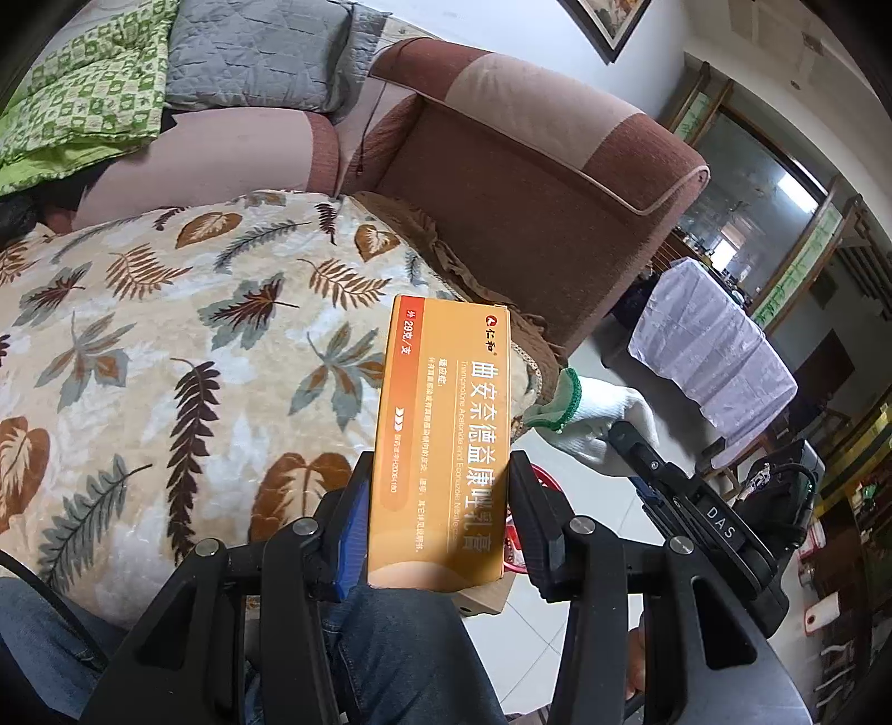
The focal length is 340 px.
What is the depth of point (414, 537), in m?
0.093
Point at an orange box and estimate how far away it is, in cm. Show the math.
Pixel: (444, 414)
Edge pixels: (376, 440), (508, 448)
Size in pixels = √((508 − 376)² + (448 − 440)²) = 132 px
Physical size ≈ 4.2 cm
Distance = focal length × physical size / size in pixels = 340 × 4.2 / 132 = 10.8 cm
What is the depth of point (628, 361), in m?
1.942
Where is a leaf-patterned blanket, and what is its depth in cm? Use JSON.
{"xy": [193, 363], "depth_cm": 33.2}
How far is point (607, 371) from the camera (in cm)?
174.0
